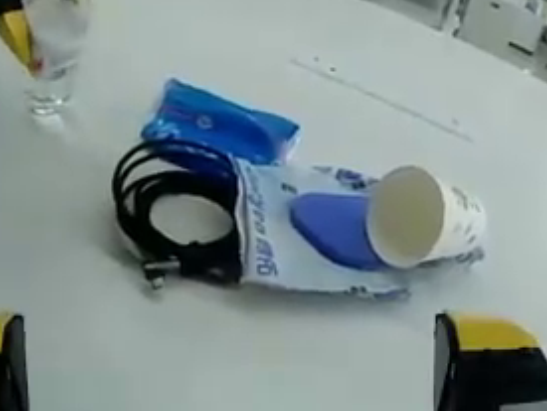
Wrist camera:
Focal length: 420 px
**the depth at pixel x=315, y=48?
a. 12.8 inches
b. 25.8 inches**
b

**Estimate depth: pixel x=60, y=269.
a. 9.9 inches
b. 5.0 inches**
a

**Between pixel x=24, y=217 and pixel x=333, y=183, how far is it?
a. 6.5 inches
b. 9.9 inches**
b

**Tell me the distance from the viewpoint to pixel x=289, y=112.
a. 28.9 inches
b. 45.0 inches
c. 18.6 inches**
c

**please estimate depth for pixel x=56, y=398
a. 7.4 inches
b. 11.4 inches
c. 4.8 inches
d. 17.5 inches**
a

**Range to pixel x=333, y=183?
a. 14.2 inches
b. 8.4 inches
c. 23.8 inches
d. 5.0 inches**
a

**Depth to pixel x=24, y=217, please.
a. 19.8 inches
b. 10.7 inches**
b

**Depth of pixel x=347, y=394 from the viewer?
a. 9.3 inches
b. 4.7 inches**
a

